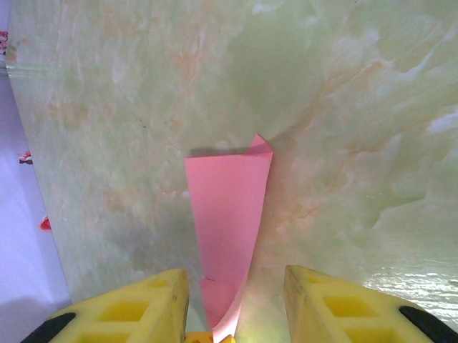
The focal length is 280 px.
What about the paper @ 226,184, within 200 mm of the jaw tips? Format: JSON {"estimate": true}
